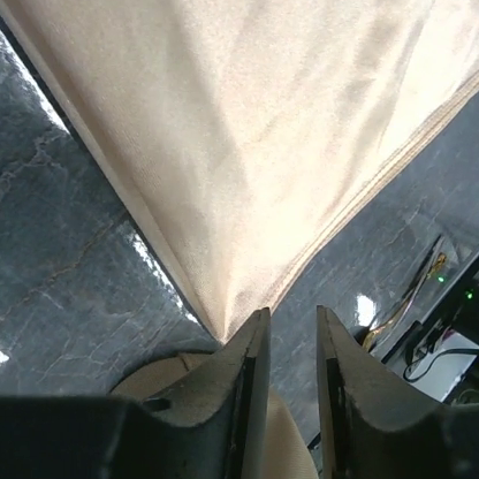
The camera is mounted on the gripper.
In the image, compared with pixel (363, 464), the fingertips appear higher.
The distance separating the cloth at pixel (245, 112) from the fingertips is 0.069 meters.
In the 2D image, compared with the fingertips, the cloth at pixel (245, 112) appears higher.
